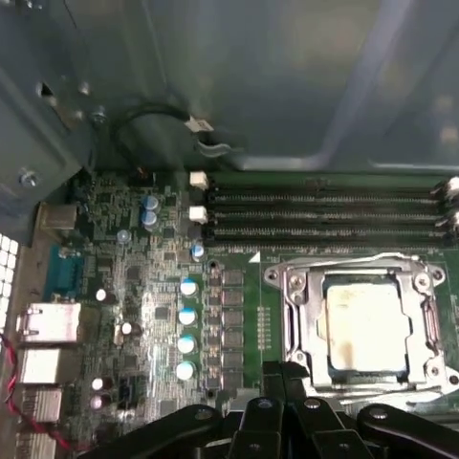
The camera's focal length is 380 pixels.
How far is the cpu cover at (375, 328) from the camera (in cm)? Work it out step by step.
Actual size ≈ 8.4 cm
Endpoints: (283, 344), (437, 318)
Size in pixels = √((437 − 283)² + (344 − 318)²) = 156 px
Depth = focal length × actual size / size in pixels = 380 × 8.4 / 156 = 20.5 cm
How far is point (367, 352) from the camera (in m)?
0.19
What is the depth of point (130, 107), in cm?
16.9
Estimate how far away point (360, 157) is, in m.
0.22
